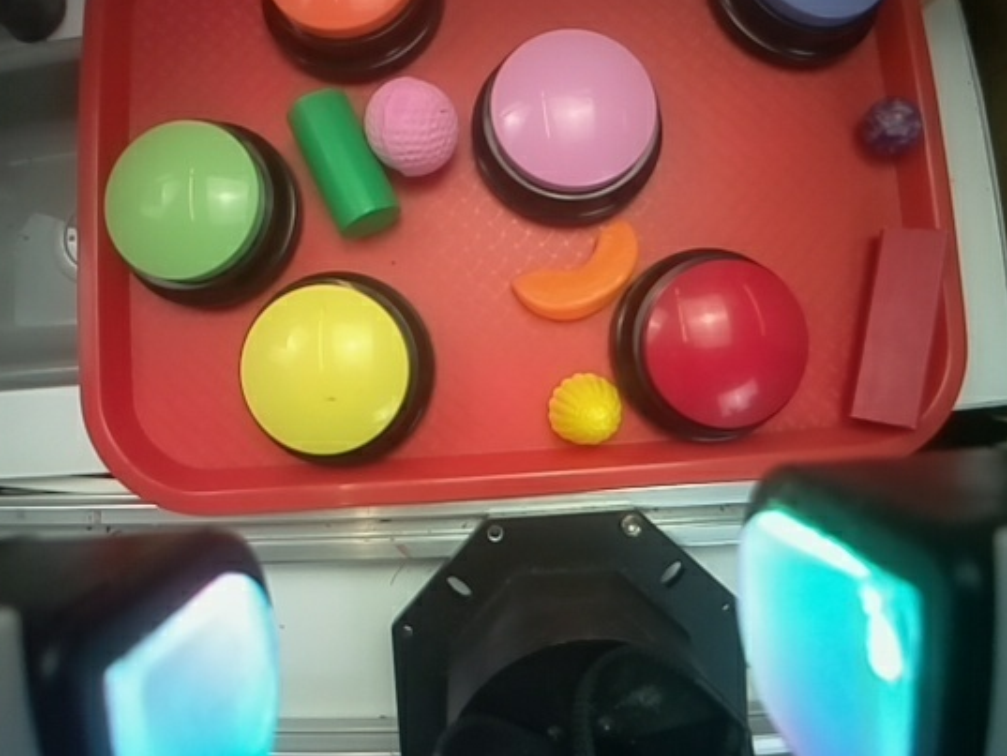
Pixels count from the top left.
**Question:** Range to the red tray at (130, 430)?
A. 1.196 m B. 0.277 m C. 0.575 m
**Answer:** B.

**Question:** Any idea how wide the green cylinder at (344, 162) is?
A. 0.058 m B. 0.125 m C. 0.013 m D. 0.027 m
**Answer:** D.

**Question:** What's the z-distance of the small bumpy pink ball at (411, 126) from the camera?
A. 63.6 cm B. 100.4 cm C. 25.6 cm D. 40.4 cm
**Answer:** C.

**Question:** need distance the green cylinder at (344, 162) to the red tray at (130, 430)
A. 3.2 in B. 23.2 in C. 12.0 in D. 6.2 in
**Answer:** D.

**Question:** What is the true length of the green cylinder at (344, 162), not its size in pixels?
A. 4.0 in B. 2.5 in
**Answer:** B.

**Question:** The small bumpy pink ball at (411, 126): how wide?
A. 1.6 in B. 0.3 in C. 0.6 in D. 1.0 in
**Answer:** A.

